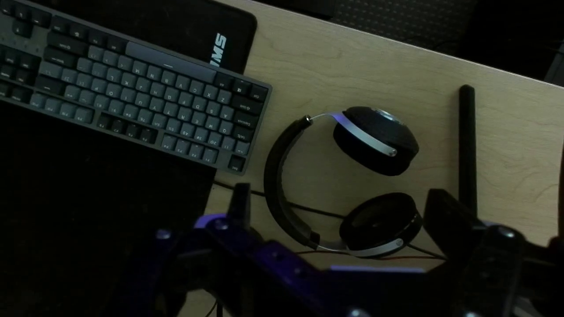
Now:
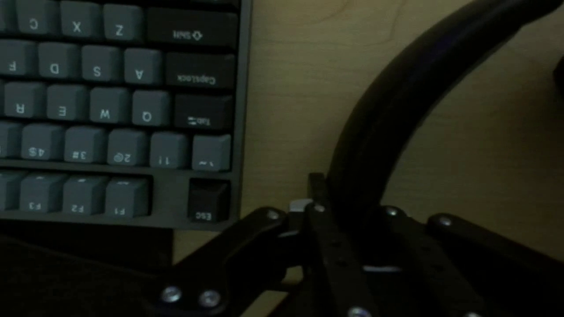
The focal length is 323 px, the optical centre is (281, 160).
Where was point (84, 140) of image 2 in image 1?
[202, 133]
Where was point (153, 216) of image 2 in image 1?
[216, 164]
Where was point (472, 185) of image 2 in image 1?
[333, 182]
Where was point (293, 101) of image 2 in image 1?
[275, 135]
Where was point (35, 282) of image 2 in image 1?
[159, 177]
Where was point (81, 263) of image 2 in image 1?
[179, 174]
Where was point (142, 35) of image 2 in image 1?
[229, 103]
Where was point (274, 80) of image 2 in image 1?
[270, 126]
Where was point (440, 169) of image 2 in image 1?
[323, 173]
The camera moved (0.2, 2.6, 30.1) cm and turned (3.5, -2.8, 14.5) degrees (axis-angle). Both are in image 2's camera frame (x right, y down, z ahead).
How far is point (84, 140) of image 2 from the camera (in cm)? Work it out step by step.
In image 1: (202, 133)
Lens distortion: small
With the camera's turn undone = (202, 133) rotated by (-3.5, 2.8, -14.5) degrees = (217, 171)
Disparity in x = 217 - 84 = 133 px
Pixels from centre = 217 - 281 = -64 px
Depth = (focal length * move right - pixels from centre * move ahead) / disparity = (323 * 0.2 - (-64) * 30.1) / 133 = (64.6 - (-1926.4)) / 133 = 1991 / 133 = 15.0 cm
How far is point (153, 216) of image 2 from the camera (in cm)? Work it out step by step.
In image 1: (216, 164)
Lens distortion: small
With the camera's turn undone = (216, 164) rotated by (-3.5, 2.8, -14.5) degrees = (237, 198)
Disparity in x = 237 - 153 = 84 px
Pixels from centre = 237 - 281 = -44 px
Depth = (focal length * move right - pixels from centre * move ahead) / disparity = (323 * 0.2 - (-44) * 30.1) / 84 = (64.6 - (-1324.4)) / 84 = 1389 / 84 = 16.5 cm
